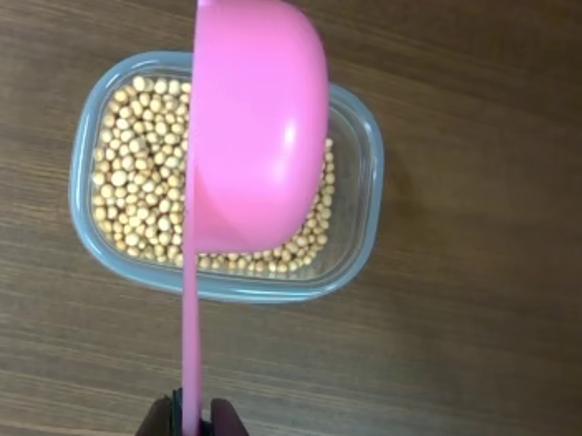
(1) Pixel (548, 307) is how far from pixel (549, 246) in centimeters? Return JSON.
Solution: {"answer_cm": 4.5}
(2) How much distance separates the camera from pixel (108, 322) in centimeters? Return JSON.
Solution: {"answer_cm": 31.8}
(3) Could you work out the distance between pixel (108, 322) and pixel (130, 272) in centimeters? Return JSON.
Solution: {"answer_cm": 8.0}
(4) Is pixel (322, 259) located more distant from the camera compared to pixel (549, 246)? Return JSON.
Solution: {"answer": false}
